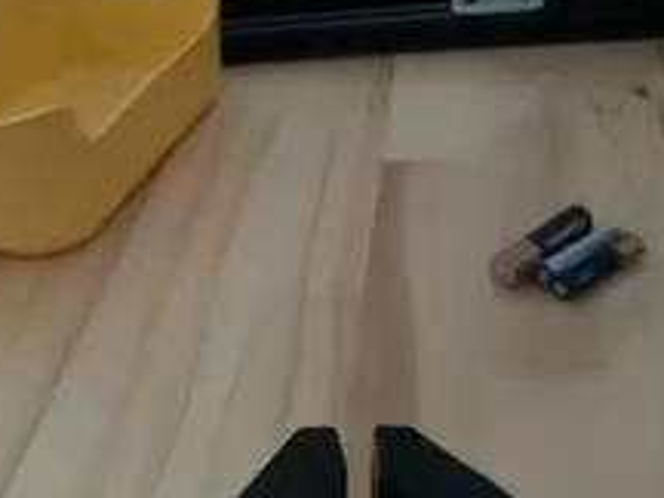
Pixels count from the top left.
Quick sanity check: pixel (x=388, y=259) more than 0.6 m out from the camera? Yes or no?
No

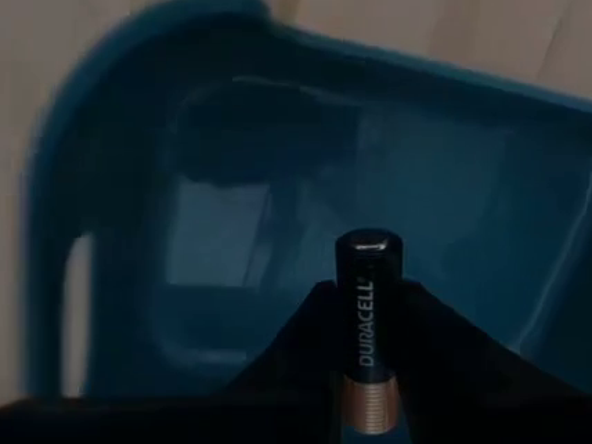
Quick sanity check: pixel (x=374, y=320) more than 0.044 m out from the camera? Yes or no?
Yes

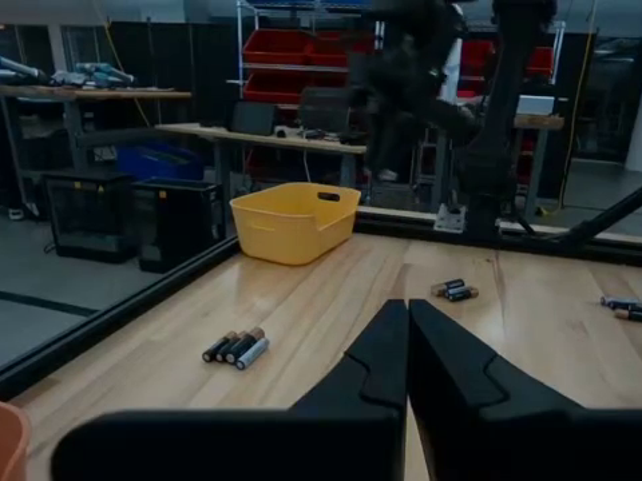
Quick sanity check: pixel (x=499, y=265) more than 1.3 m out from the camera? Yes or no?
No

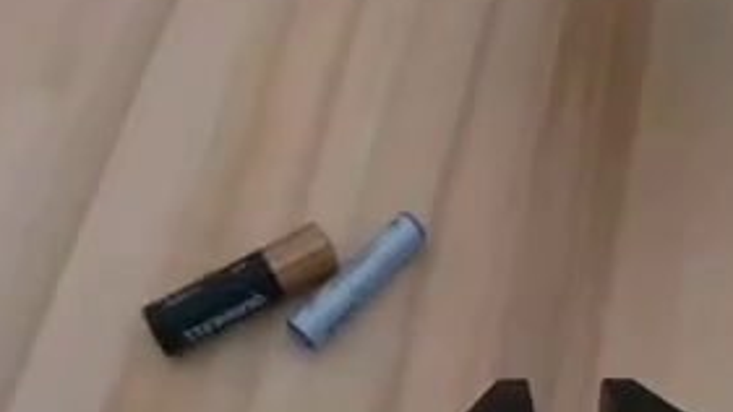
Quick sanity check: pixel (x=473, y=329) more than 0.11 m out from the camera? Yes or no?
Yes

